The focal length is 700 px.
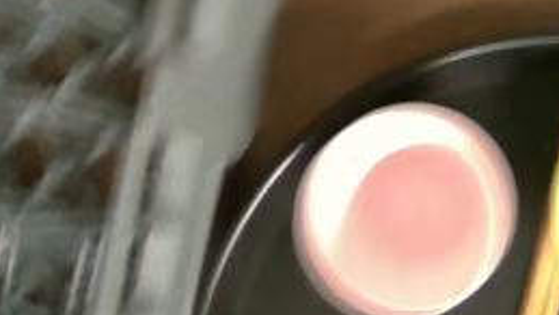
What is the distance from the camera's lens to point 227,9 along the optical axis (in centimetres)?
32.6

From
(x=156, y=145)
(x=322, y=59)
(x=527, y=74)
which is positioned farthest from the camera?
(x=322, y=59)

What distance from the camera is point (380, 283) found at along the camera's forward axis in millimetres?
348

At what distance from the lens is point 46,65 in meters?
0.400

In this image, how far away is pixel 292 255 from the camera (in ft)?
1.187

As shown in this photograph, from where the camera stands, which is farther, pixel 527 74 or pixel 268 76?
pixel 268 76

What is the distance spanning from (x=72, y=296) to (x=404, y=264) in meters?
0.174

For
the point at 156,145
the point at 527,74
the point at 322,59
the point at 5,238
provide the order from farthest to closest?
the point at 5,238, the point at 322,59, the point at 527,74, the point at 156,145

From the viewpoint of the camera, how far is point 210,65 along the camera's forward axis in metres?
0.322

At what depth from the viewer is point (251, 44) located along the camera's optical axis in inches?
14.10

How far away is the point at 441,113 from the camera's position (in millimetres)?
341

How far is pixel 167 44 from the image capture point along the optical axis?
285 millimetres

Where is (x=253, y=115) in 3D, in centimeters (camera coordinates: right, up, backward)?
(-1.3, 2.3, -37.3)

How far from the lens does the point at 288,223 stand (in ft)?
1.192

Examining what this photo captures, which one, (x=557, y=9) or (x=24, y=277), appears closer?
(x=557, y=9)

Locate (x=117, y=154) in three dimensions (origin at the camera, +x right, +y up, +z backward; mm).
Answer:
(-85, 3, -384)

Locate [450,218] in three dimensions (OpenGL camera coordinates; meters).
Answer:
(0.083, -0.030, -0.340)

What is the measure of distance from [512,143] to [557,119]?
0.080ft

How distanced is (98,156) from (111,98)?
3.2cm

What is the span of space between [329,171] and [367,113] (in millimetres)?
34

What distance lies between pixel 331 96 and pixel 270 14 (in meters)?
0.056

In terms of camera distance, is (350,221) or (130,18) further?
(130,18)

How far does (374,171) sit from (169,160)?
101 millimetres
